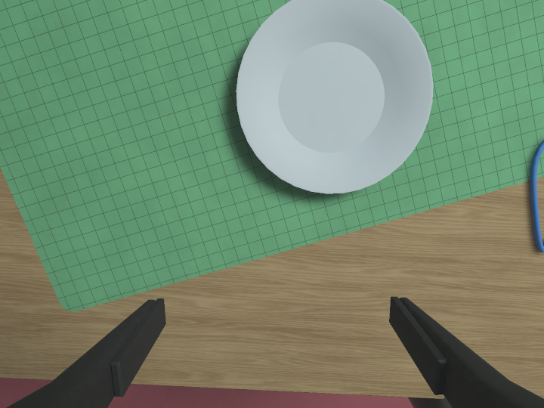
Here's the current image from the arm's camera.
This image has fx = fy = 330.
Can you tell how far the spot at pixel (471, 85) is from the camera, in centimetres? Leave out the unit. 34.8
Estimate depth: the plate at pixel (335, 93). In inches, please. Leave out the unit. 13.6
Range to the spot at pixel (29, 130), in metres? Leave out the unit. 0.353
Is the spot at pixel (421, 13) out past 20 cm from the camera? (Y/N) Y
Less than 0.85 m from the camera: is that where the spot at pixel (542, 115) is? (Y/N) Y
